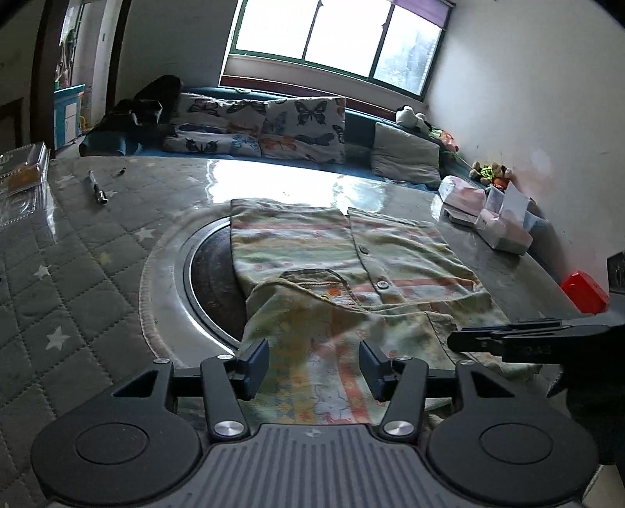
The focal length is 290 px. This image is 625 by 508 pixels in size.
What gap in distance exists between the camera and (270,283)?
0.234 metres

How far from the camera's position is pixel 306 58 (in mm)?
2239

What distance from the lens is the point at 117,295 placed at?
8.48 inches

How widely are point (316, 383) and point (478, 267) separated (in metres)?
0.385

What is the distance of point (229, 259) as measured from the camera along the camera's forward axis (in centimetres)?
29.9

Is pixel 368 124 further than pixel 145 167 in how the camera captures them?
Yes

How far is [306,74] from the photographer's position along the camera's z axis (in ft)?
7.325

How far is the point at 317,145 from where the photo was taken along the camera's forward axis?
5.981 feet

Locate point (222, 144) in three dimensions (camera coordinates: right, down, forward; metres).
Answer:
(-0.536, -0.760, 1.515)

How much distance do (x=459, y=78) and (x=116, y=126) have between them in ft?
9.691

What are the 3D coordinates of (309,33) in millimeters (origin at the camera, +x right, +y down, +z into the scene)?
(-46, -2317, 2072)

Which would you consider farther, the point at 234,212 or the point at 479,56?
the point at 479,56

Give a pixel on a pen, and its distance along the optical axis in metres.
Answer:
(96,187), 0.327 metres

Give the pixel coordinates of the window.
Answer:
[335,35]

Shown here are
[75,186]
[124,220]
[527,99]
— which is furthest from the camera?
[527,99]

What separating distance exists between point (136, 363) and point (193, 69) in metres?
2.110

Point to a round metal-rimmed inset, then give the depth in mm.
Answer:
(183,273), 265 mm

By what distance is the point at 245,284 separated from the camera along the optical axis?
0.884ft

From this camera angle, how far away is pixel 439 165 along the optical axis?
2.198 metres

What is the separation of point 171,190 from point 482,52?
3032 mm

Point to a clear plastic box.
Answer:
[23, 176]
